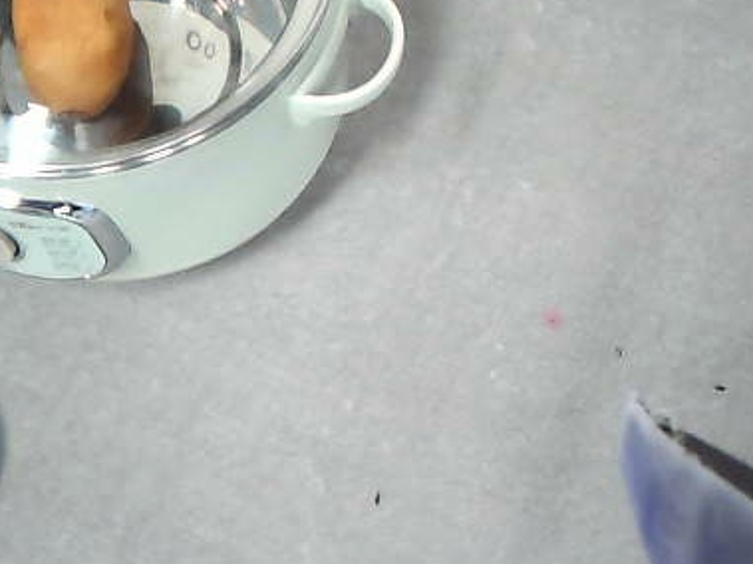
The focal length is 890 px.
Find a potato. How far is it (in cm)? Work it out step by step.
Pixel: (72, 26)
Opposite edges: (17, 45), (133, 27)
Size in pixels = sqrt((133 - 17)^2 + (45 - 27)^2) = 117 px
Real size ≈ 5.6 cm
Depth = focal length * real size / size in pixels = 890 * 5.6 / 117 = 42.6 cm
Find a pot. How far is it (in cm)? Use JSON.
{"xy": [108, 187], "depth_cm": 37.1}
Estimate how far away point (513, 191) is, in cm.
51.1
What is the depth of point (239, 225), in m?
0.449
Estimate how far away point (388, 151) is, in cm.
52.0
